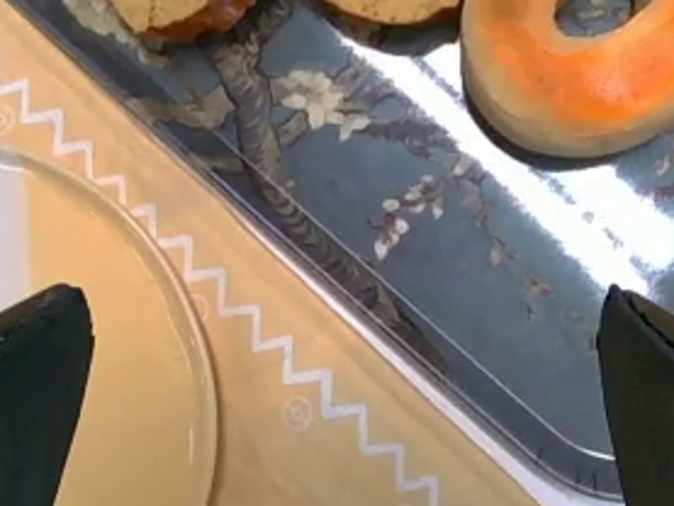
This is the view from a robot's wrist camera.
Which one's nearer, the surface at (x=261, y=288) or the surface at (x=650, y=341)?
The surface at (x=650, y=341).
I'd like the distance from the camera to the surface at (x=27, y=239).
34.7 centimeters.
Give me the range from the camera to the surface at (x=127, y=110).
34.7 centimeters.
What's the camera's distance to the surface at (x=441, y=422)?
32.6 centimeters.
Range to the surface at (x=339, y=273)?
33.3 centimeters.
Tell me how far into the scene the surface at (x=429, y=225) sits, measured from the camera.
33.2 centimeters.
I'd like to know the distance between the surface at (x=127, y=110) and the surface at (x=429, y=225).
11.7 centimeters.
